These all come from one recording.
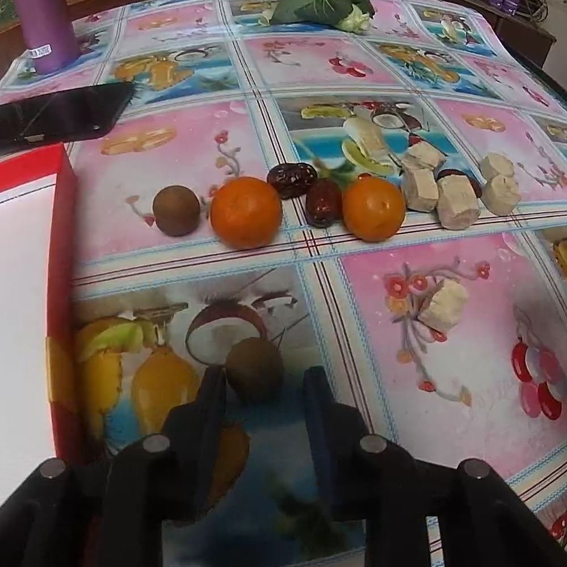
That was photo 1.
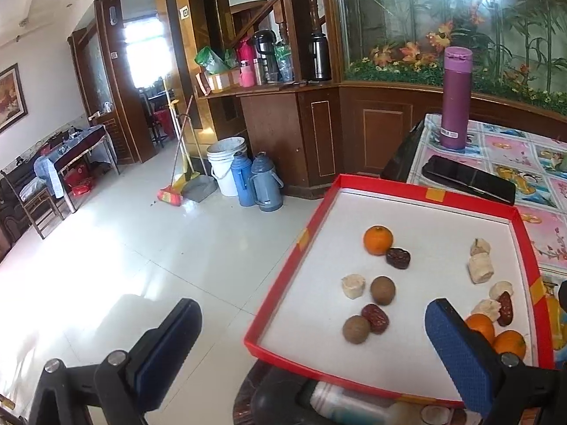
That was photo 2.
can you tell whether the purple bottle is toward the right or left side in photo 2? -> right
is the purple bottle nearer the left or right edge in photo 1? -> left
